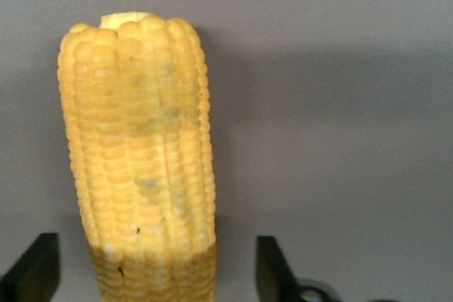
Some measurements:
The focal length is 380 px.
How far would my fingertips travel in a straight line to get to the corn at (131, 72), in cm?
Around 8.7 cm, I'd say.

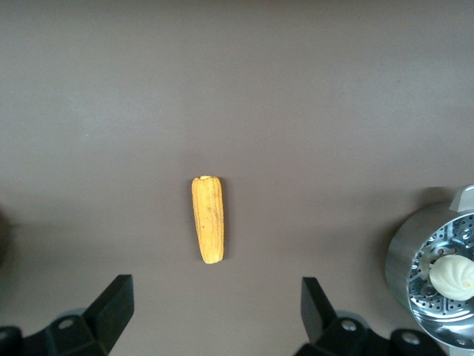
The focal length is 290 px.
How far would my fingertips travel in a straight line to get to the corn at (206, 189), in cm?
Around 32.2 cm, I'd say.

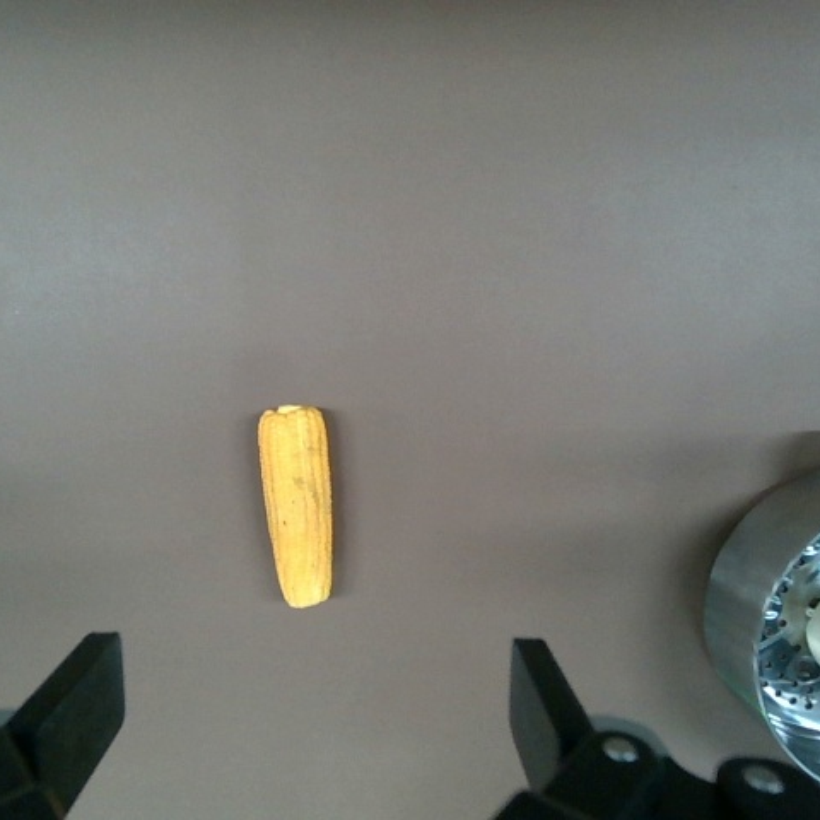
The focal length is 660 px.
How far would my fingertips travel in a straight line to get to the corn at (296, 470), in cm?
Around 32.2 cm, I'd say.

